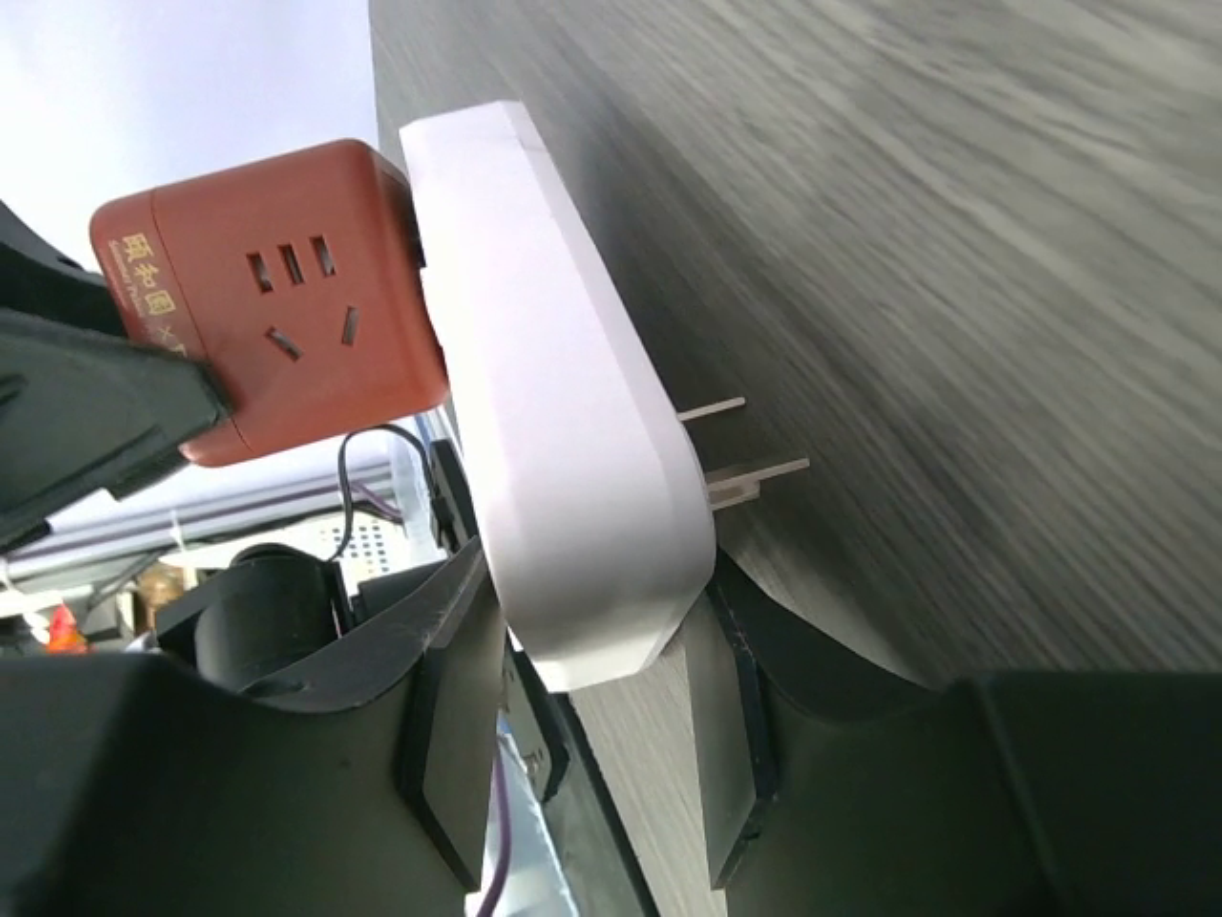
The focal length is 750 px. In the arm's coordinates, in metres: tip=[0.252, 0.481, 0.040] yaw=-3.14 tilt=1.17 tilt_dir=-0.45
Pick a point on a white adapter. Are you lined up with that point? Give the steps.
White adapter: at (556, 459)
Spot straight below the gripper: (722, 516)
Offset right in the image: about 0.028 m (measured parallel to the ground, though from here the point appears left of the landing spot)
Offset up in the image: about 0.036 m
Image right, in the arm's axes = (cos(yaw), sin(yaw)) = (cos(-3.14), sin(-3.14)) = (-1.000, -0.002)
Image up, in the arm's axes = (-sin(yaw), cos(yaw)) = (0.002, -1.000)
Move = offset right * image right + offset up * image up = 0.028 * (-1.000, -0.002) + 0.036 * (0.002, -1.000) = (-0.028, -0.036) m
New position = tip + move = (0.252, 0.481) + (-0.028, -0.036) = (0.224, 0.445) m
Distance to move = sqrt((-0.028)^2 + (-0.036)^2) = 0.046 m
Lined up (within 0.02 m)? 0.046 >= 0.02, so no
